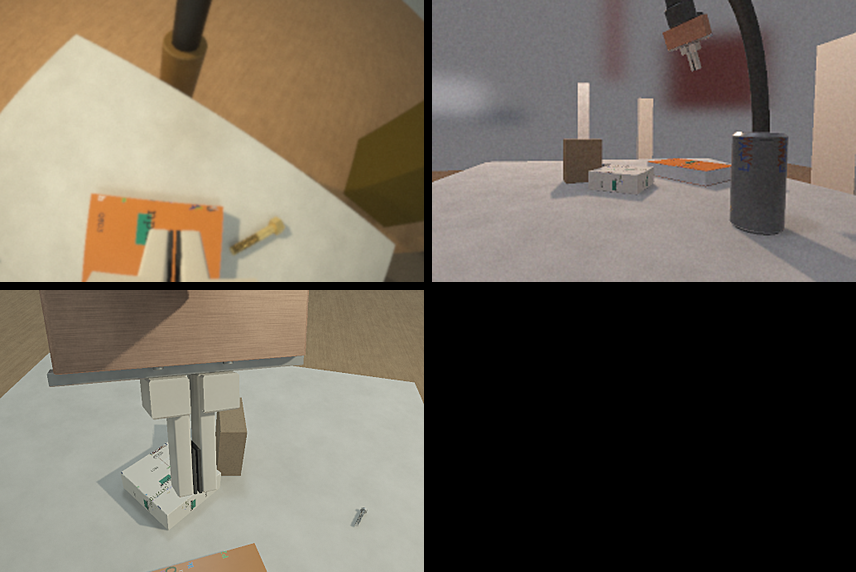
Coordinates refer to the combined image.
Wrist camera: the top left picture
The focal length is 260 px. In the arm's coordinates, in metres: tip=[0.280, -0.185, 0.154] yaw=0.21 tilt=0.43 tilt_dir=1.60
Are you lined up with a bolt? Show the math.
Bolt: at (259, 235)
Spot straight below the gripper: (158, 239)
Gap right in the picture ≈ 0.154 m
Gap up in the picture ≈ 0.008 m
Picture right, in the arm's axes = (cos(yaw), sin(yaw)) = (cos(0.21), sin(0.21)) = (0.978, 0.208)
Picture up, in the arm's axes = (-sin(yaw), cos(yaw)) = (-0.208, 0.978)
Move = gap right * picture right + gap up * picture up = 0.154 * (0.978, 0.208) + 0.008 * (-0.208, 0.978) = (0.149, 0.040) m
Goal = tip + move = (0.280, -0.185) + (0.149, 0.040) = (0.429, -0.145) m
Length of the move = sqrt(0.149^2 + 0.040^2) = 0.154 m
Lined up (within 0.02 m)? 0.154 >= 0.02, so no
